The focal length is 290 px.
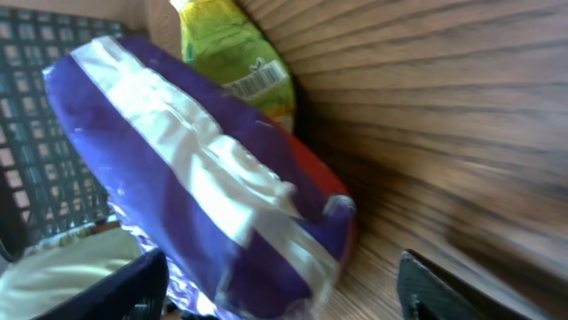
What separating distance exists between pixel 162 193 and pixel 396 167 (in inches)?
3.31

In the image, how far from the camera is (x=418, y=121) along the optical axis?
100 millimetres

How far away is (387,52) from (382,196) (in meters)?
0.056

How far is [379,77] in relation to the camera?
0.361 feet

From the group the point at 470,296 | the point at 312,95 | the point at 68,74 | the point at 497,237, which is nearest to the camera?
the point at 470,296

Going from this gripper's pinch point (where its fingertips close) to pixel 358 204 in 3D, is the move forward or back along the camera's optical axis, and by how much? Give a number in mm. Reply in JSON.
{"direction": "forward", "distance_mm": 38}

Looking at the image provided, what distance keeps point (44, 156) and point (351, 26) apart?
53.5 centimetres

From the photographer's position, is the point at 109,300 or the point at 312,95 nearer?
the point at 109,300

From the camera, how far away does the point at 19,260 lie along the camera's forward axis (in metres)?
0.477

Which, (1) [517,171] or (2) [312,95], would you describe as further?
(2) [312,95]

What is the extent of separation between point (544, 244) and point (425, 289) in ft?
0.110

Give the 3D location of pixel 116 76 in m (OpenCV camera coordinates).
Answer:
(-0.063, -0.032, 0.109)

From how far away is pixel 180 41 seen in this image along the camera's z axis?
0.336 metres

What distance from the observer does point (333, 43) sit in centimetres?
12.8

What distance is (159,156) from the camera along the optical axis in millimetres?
92

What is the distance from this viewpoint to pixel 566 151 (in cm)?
6.8

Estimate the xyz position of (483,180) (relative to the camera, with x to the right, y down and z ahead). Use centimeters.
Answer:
(6.0, 0.7, 8.5)

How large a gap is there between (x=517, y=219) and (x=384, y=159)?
0.046 meters

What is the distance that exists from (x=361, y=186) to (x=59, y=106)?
123mm

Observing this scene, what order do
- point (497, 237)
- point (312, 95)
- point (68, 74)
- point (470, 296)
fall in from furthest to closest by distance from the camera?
point (312, 95) > point (68, 74) > point (497, 237) > point (470, 296)

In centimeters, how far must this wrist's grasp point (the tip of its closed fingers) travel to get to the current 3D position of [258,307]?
1.8

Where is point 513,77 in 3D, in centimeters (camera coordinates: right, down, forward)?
(6.1, -2.1, 7.5)

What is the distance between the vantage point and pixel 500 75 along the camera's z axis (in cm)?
7.7

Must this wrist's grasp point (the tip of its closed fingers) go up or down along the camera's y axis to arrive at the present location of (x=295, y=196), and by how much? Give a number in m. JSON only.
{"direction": "up", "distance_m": 0.023}

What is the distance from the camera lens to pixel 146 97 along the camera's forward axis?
104mm

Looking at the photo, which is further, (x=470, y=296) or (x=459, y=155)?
(x=459, y=155)

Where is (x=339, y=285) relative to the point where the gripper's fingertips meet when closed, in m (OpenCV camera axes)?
(0.032, 0.035, 0.062)
